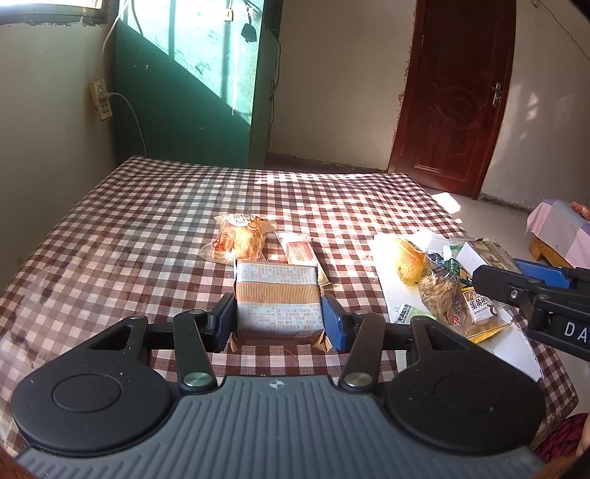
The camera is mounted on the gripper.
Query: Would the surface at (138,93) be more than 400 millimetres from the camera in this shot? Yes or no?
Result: yes
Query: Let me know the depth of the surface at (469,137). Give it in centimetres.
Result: about 160.1 centimetres
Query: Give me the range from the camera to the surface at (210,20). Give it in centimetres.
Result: about 68.5 centimetres
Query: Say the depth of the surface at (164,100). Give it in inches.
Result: about 33.8 inches
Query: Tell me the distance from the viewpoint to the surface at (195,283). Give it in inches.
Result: about 13.4 inches
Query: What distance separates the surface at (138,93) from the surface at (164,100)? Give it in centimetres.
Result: about 11.9 centimetres
